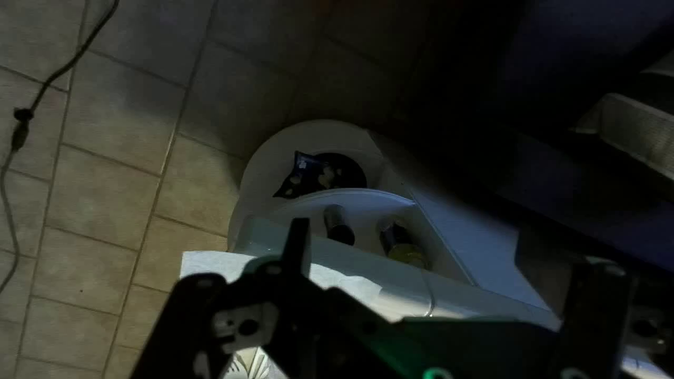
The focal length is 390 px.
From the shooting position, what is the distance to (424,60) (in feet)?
3.936

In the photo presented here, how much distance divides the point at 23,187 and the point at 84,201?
0.178 meters

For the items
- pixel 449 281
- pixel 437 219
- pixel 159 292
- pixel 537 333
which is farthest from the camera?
pixel 159 292

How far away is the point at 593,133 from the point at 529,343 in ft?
2.619

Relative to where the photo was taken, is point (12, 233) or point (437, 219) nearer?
point (437, 219)

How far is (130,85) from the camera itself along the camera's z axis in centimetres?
113.3

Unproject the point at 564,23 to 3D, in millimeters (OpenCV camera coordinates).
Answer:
(404, -301, 694)

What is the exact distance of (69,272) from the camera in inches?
53.78

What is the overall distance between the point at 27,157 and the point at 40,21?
414 millimetres

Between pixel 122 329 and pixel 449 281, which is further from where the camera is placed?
pixel 122 329

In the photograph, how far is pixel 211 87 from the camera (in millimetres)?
1163

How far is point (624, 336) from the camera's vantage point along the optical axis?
8.2 centimetres

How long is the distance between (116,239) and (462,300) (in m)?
1.283

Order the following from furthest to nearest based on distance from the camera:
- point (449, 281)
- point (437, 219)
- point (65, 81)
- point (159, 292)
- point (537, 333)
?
point (159, 292) → point (65, 81) → point (437, 219) → point (449, 281) → point (537, 333)

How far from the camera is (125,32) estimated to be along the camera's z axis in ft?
3.533

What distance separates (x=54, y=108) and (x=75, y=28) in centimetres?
24.5

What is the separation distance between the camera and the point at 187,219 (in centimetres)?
132.9

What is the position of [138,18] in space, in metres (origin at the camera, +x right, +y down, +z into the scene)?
(-0.553, -0.478, 1.067)

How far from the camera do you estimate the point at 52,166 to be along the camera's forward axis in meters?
1.208

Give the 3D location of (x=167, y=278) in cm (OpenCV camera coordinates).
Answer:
(-63.1, 32.1, 141.7)

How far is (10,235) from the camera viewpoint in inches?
50.61

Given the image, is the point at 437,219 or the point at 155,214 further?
the point at 155,214

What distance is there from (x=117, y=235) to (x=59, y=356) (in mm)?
625
